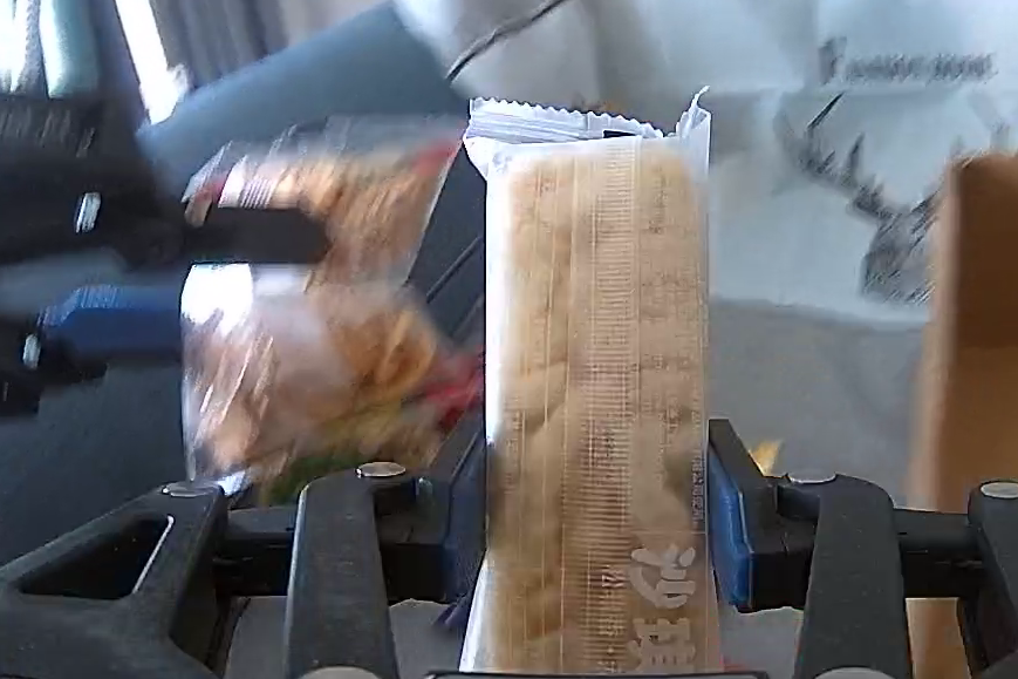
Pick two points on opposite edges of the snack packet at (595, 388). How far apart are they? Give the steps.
Actual size ≈ 3.3 cm
Endpoints: (485, 388), (703, 389)
Size in pixels = √((703 - 485)² + (389 - 388)²) = 218 px
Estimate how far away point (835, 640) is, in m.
0.064
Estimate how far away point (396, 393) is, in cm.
21.0
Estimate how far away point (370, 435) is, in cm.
20.8
